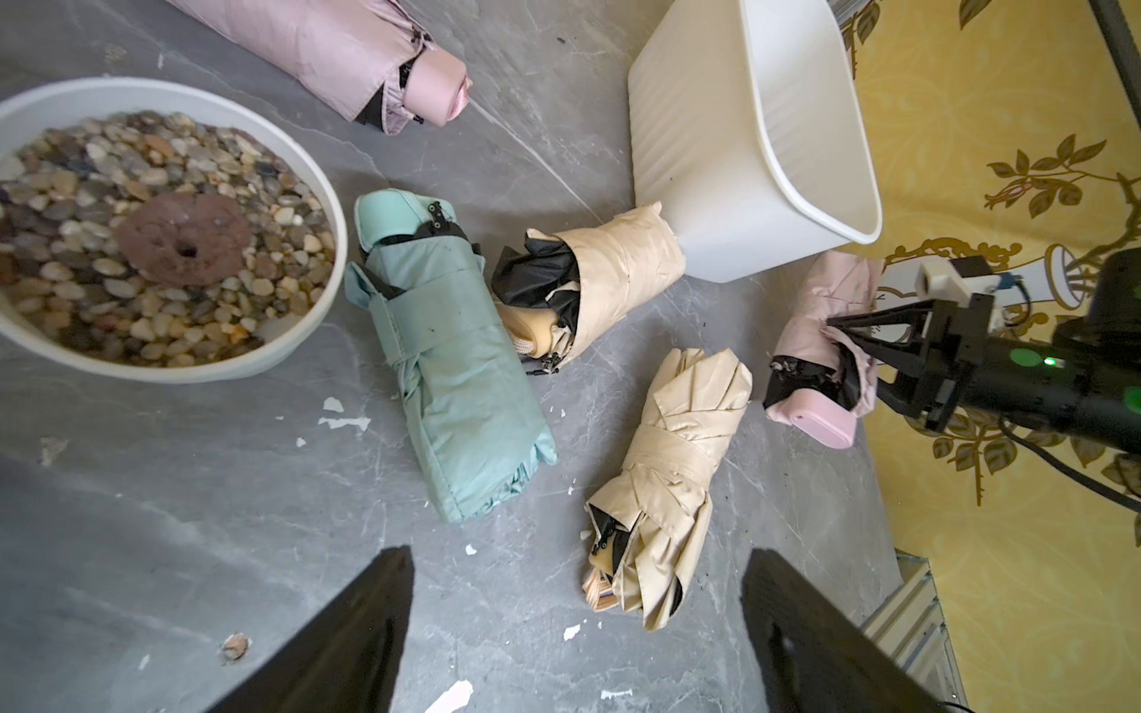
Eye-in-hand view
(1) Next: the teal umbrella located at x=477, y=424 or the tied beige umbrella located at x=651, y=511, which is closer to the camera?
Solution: The teal umbrella.
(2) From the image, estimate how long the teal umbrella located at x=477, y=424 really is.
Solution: ~16cm.
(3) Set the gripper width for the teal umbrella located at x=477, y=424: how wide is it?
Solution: ~6cm.
